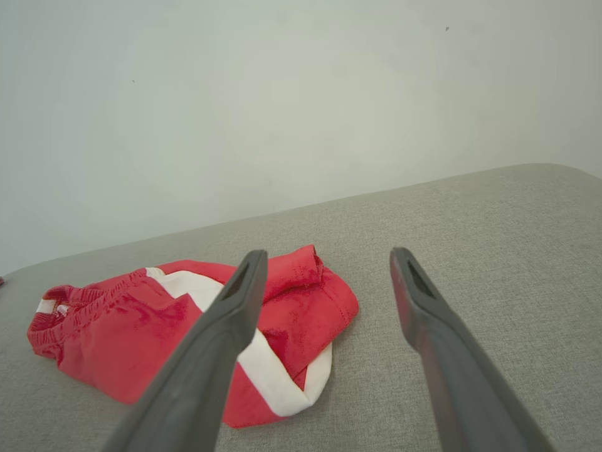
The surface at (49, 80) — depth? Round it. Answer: ~62 cm.
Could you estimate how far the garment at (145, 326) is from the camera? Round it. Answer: ~26 cm.
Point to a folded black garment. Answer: No folded black garment visible.
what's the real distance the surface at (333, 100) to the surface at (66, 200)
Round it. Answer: ~64 cm.
